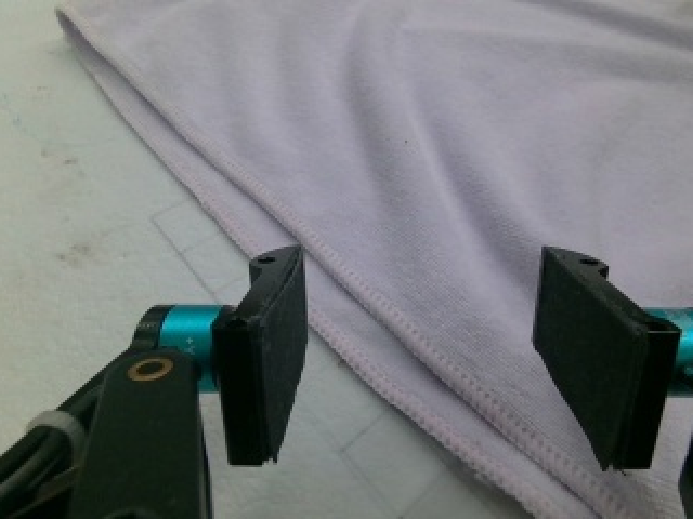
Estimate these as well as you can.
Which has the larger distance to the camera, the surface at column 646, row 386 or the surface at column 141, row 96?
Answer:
surface at column 141, row 96
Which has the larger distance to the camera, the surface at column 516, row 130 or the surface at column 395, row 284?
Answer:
surface at column 516, row 130
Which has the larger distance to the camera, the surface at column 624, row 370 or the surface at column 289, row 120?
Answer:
surface at column 289, row 120
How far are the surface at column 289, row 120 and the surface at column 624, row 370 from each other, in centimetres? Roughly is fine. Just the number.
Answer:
20
